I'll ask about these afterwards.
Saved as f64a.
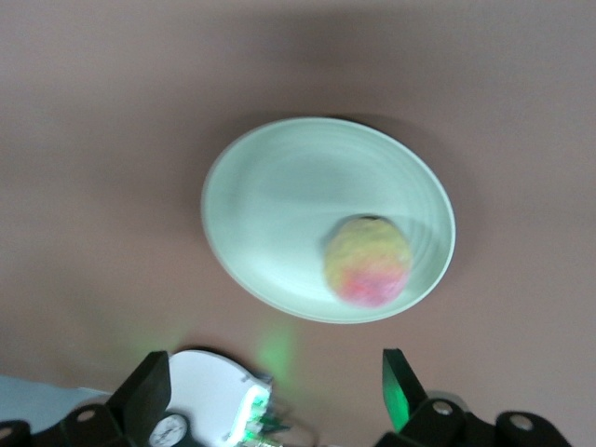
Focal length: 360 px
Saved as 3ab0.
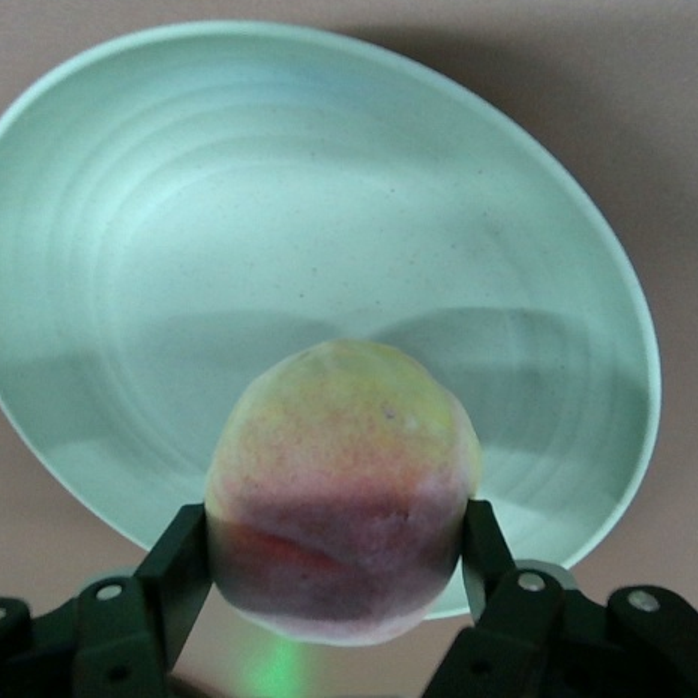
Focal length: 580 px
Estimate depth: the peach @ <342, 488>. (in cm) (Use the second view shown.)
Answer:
The camera is 12.8 cm from the peach @ <342, 488>.
